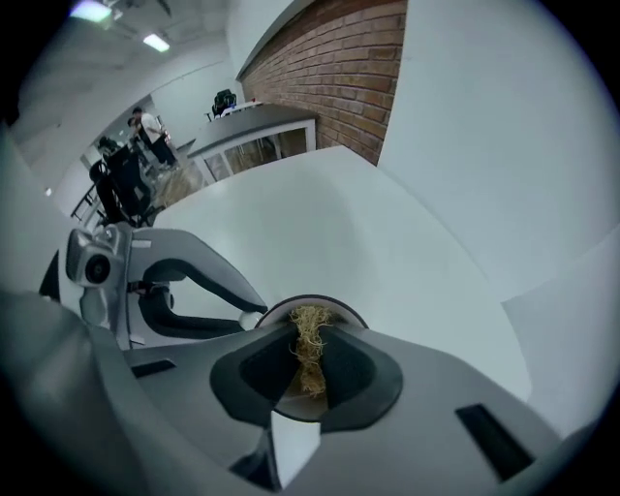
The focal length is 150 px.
Camera distance of the point at <301, 273>?
A: 79.1 centimetres B: 21.1 centimetres C: 40.8 centimetres
B
Calculate the distance from the point at <289, 277> to the point at <262, 239>.
A: 8.5 centimetres B: 67.0 centimetres C: 17.0 centimetres D: 33.7 centimetres
A
Camera distance of the point at <289, 277>?
A: 9.5 centimetres B: 20.8 centimetres C: 4.3 centimetres
B
